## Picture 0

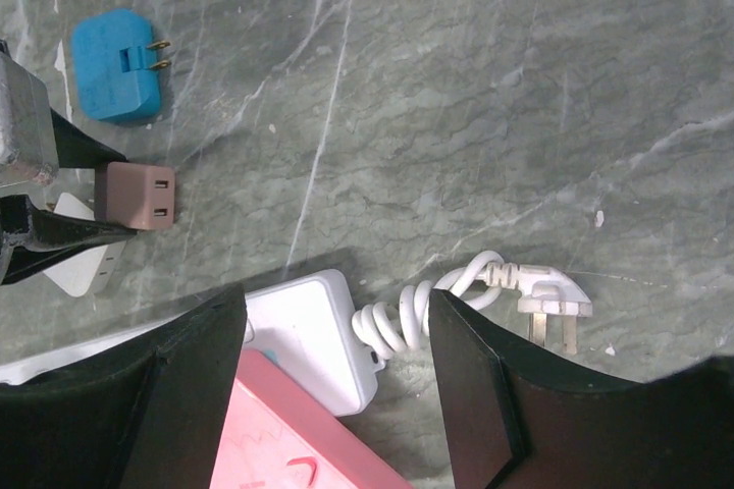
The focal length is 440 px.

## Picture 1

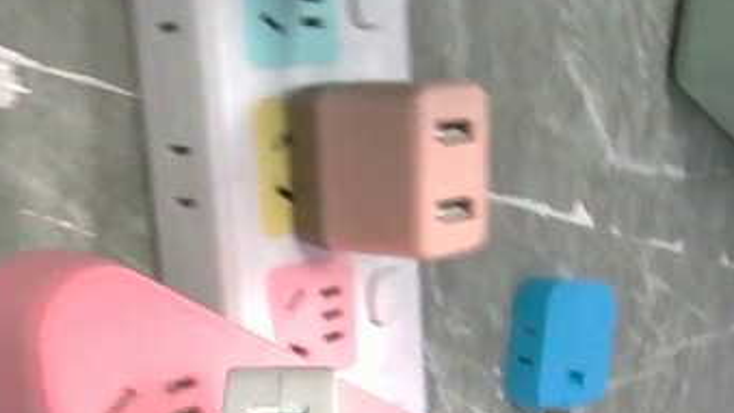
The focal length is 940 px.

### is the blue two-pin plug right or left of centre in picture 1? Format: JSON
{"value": "right"}

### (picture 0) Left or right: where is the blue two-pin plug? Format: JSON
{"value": "left"}

